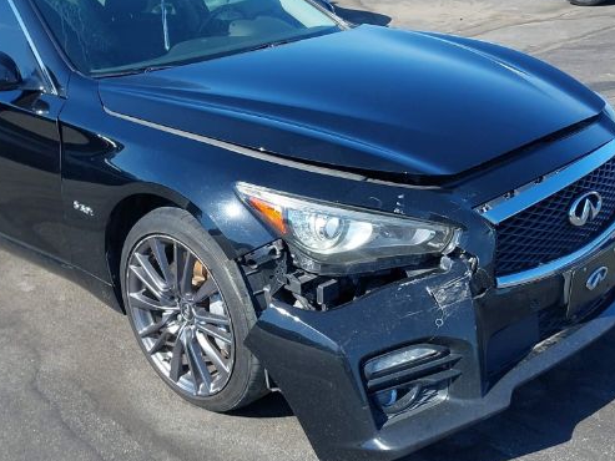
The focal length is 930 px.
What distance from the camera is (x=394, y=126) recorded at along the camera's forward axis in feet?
10.9

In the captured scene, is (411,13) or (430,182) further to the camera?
(411,13)

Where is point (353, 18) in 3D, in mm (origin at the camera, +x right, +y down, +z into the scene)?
(600, -2770, 12054)

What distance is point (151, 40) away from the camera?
4.18 m

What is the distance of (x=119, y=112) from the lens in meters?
3.64

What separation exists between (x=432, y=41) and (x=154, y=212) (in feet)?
5.64

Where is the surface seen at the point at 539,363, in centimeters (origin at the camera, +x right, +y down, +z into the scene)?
(76, 44, 316)

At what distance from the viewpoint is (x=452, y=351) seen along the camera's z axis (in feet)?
9.73

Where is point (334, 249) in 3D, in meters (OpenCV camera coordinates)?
(0.09, 0.06, 2.99)

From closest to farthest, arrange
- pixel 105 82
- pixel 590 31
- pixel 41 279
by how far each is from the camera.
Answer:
pixel 105 82
pixel 41 279
pixel 590 31

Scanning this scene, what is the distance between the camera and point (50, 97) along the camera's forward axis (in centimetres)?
388

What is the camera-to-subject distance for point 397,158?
3110 mm

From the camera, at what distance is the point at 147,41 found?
4.16 metres

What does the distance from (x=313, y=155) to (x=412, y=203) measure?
0.38 m

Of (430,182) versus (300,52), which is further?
(300,52)

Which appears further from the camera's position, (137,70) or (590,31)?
(590,31)

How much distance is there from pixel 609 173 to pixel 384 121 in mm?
894

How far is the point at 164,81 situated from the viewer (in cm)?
380

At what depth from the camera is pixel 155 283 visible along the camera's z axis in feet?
11.8

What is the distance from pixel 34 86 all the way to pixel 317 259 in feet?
5.58

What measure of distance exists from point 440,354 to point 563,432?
0.71 metres

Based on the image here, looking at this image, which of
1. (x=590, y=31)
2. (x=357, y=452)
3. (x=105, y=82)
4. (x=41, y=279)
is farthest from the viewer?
(x=590, y=31)

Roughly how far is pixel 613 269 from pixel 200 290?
4.94 ft
